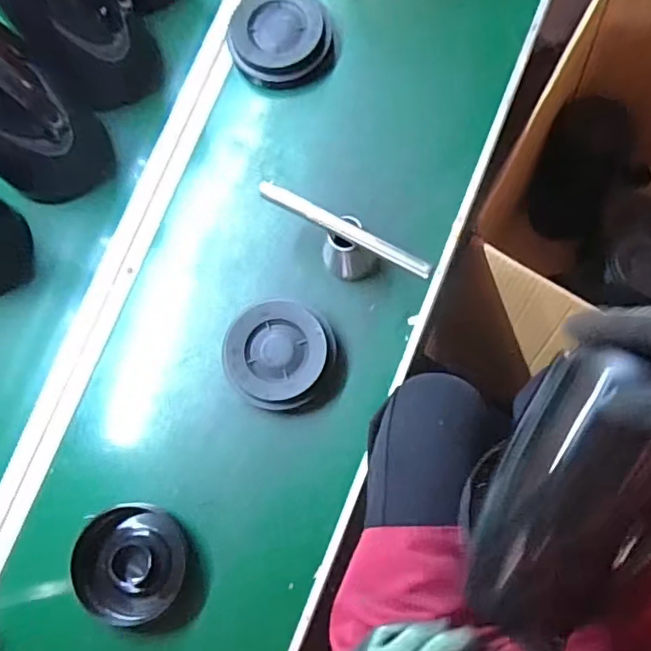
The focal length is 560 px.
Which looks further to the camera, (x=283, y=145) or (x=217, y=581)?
(x=283, y=145)

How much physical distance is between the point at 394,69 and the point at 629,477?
57.5 cm

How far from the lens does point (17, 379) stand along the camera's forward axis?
0.72 m

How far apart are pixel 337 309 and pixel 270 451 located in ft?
0.58

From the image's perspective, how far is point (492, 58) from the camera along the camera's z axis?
709 mm

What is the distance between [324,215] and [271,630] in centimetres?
43.6

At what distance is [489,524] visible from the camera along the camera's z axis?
0.37 meters

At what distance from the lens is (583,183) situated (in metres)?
0.94

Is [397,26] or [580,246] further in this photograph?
[580,246]

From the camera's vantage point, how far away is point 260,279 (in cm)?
67.1

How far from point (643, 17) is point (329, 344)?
67.8 cm

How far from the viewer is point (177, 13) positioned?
2.603ft

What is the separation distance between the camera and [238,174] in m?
0.71

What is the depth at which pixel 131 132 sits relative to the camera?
29.88 inches

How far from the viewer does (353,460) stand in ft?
1.94

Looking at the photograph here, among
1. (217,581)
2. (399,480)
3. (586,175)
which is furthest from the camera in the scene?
(586,175)

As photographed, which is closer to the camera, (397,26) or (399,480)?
(399,480)

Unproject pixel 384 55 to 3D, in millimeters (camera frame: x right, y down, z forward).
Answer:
(80, -316, 740)

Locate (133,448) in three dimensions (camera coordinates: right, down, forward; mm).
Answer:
(-205, 141, 632)

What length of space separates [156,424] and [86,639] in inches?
9.33

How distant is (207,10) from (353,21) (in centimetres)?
18.4

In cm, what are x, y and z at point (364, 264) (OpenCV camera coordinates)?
(4.9, -6.1, 64.6)

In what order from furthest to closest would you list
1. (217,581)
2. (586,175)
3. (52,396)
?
(586,175), (52,396), (217,581)
